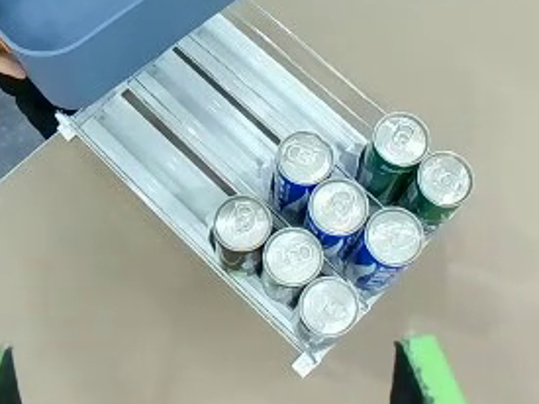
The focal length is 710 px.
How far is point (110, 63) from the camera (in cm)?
53.8
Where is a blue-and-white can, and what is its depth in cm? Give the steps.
Location: (336, 202)
Edges: (322, 241), (351, 182)
Span in the image = √((351 - 322)² + (241 - 182)²) = 66 px
Real span ≈ 5.8 cm
Distance from the camera = focal length × real span / span in the image = 710 × 5.8 / 66 = 62.4 cm
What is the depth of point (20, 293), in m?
0.722
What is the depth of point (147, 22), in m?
0.528
